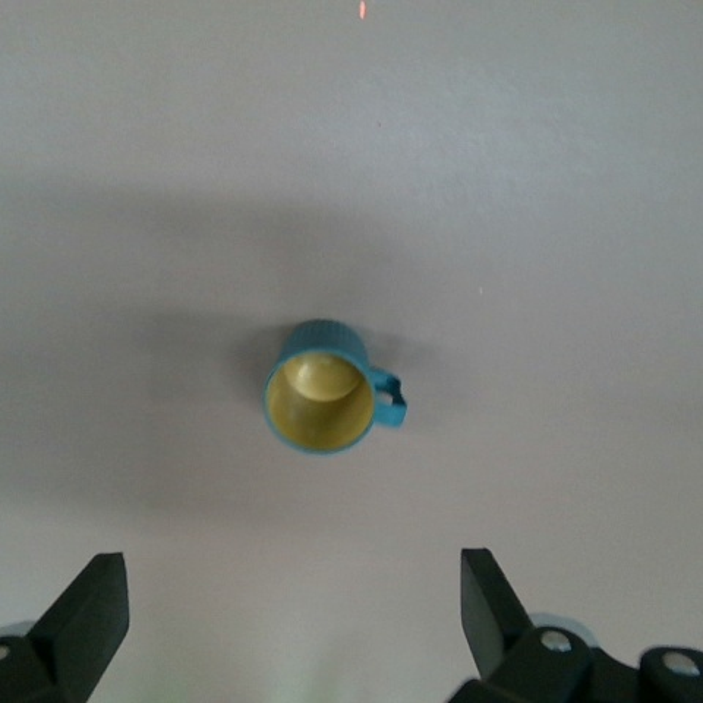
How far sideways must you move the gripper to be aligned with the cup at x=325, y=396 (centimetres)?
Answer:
right 0.9 cm
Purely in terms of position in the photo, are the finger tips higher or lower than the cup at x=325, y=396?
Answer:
lower
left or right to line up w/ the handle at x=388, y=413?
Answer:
right
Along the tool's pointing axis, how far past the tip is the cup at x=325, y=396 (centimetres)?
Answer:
about 33.1 cm
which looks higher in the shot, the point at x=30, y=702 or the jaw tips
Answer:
the jaw tips
